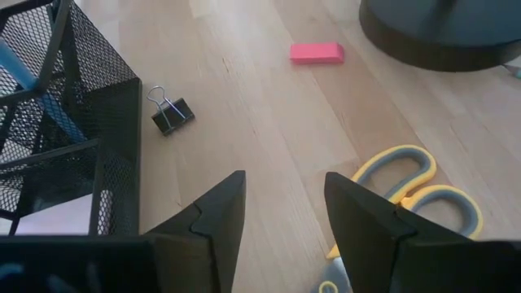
Operator: When the yellow-handled scissors is moved to the black binder clip, does it go right or left in the photo?
Robot: left
Operator: I need the small pink block at (316, 53) at the black binder clip. Do I move it left or right in the picture?
Robot: left
Operator: Assuming the yellow-handled scissors stays put, should the black binder clip be carried down or up in the picture to reach it?
Robot: down
